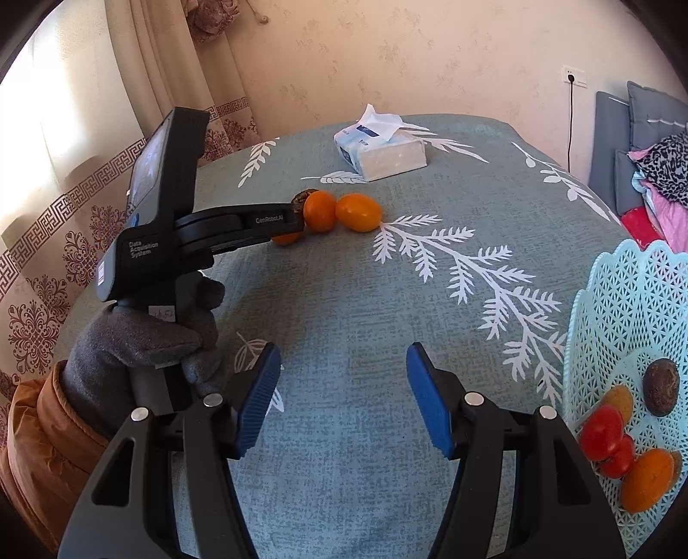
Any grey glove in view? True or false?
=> True
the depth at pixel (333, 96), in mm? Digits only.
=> 900
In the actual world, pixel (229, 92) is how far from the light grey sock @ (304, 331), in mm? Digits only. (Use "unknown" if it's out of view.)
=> unknown
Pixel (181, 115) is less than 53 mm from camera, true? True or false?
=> False
